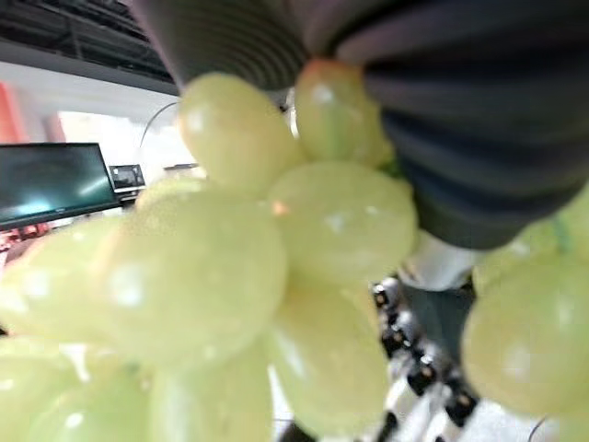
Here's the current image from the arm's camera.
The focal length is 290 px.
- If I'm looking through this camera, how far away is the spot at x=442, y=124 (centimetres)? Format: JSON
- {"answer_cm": 5.3}
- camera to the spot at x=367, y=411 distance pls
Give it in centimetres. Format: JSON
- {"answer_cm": 6.6}
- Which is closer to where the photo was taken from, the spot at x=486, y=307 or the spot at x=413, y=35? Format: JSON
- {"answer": "spot at x=413, y=35"}
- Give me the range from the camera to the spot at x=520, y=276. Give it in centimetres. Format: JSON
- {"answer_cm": 6.8}
